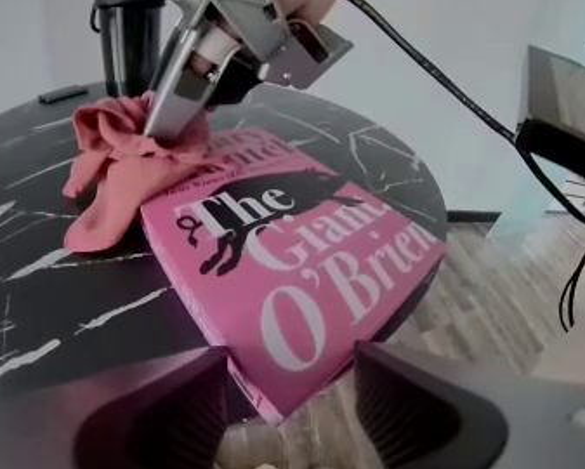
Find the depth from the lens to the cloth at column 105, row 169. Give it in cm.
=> Around 17.5 cm.
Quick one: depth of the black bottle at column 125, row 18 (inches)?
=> That's 8.5 in.
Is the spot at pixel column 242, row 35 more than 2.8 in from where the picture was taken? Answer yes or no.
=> yes
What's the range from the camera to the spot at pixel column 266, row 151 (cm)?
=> 24.8 cm from the camera.
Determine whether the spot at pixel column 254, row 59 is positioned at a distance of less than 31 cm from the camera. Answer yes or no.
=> yes
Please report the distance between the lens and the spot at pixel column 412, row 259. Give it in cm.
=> 16.3 cm, roughly.
